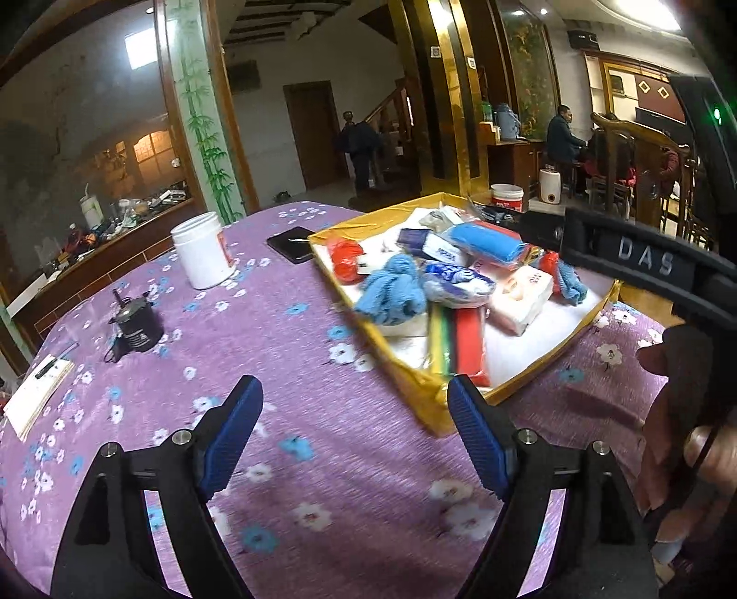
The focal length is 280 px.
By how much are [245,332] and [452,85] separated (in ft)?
7.017

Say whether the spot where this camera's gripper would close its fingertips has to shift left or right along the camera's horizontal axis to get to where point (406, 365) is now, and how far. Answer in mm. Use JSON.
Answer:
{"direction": "right", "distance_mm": 31}

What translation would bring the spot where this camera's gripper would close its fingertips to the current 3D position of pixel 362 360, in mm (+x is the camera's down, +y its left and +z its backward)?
(13, -8, -102)

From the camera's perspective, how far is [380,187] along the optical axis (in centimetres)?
313.5

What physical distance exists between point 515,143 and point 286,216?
7.876ft

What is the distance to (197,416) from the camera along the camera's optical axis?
0.204m

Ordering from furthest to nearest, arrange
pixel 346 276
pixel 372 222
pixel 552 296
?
pixel 372 222 → pixel 346 276 → pixel 552 296

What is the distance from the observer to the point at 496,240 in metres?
0.222

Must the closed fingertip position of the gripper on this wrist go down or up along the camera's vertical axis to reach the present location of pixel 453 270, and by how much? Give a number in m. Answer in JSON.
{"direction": "up", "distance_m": 0.060}

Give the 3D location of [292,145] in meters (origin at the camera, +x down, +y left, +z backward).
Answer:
(-2.707, 1.065, -4.332)

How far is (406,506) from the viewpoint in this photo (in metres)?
0.124

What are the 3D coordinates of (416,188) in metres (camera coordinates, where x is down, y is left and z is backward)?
(-1.141, -0.635, -2.664)

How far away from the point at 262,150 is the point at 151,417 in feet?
15.882

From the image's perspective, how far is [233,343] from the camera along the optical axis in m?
0.283

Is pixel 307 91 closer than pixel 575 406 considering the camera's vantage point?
No

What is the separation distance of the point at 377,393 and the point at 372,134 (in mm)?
3306

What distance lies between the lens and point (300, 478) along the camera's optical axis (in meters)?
0.150

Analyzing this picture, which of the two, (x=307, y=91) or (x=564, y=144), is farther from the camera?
(x=307, y=91)

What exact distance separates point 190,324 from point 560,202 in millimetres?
3717

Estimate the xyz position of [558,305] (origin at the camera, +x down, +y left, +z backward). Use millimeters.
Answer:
(4, -193, -218)

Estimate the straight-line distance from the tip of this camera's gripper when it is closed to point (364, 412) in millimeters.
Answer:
71

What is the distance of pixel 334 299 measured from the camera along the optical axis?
32.2 cm

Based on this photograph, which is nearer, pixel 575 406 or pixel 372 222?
pixel 575 406

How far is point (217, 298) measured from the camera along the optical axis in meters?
0.382

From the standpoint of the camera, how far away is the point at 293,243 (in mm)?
483

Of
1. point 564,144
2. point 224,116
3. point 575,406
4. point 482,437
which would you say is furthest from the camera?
point 564,144

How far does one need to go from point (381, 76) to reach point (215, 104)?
493.6 cm
